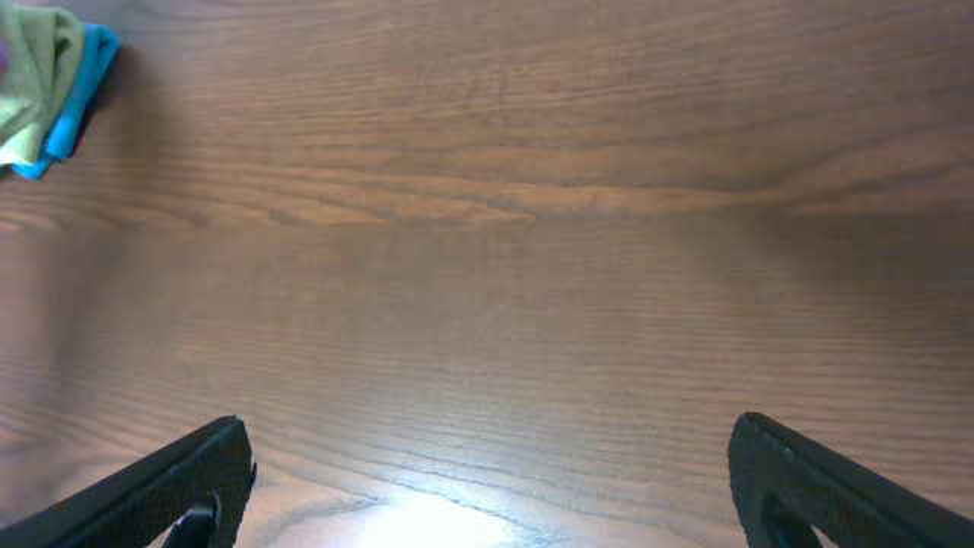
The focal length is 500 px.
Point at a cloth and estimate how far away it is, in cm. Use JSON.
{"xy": [99, 52], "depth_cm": 48.2}
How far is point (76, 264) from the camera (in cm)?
43.9
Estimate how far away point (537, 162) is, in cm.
32.1
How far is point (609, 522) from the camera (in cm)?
25.9
